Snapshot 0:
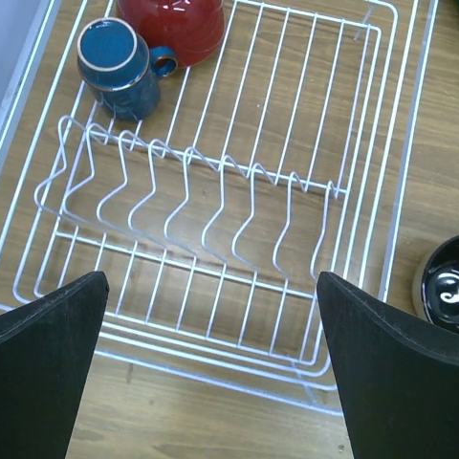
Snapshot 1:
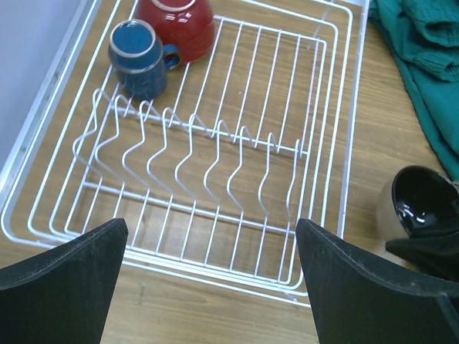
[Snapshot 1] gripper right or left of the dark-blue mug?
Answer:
right
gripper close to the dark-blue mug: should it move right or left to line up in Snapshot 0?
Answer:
left
